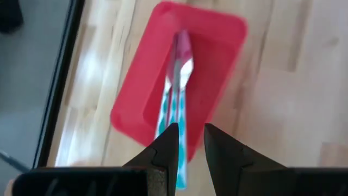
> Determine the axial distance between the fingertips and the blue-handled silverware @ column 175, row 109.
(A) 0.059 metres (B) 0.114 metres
B
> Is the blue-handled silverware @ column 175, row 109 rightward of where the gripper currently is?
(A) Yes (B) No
B
